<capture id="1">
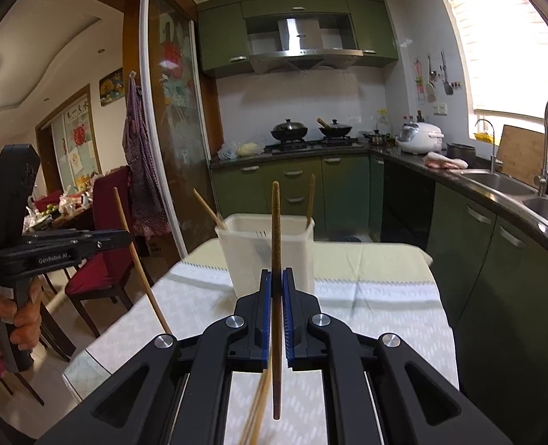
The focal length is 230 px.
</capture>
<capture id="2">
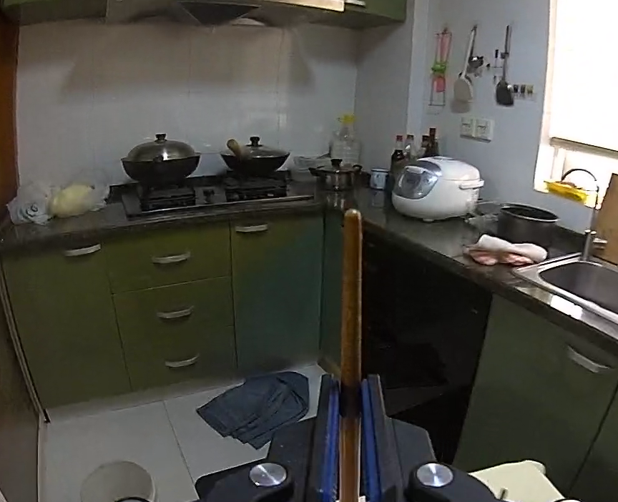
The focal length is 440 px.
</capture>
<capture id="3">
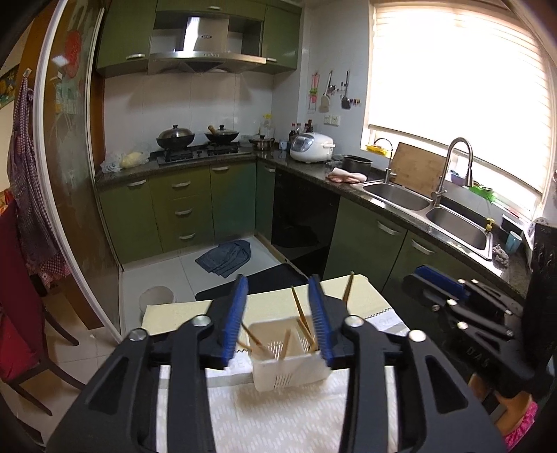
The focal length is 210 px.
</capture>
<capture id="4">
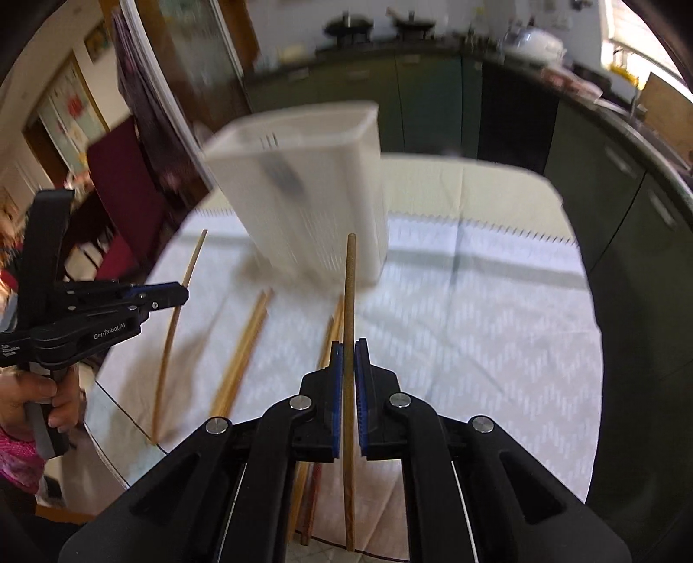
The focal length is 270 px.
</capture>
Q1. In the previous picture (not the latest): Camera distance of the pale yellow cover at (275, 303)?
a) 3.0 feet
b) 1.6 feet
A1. b) 1.6 feet

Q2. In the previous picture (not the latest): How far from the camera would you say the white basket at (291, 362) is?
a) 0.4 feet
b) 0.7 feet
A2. b) 0.7 feet

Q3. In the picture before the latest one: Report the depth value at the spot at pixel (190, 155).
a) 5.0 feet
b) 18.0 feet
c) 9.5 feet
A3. a) 5.0 feet

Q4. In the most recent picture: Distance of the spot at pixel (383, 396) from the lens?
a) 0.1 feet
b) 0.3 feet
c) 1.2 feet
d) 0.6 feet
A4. b) 0.3 feet

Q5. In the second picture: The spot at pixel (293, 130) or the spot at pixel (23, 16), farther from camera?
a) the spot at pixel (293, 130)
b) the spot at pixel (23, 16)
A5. a) the spot at pixel (293, 130)

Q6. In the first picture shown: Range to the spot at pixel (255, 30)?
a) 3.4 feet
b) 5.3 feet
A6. b) 5.3 feet

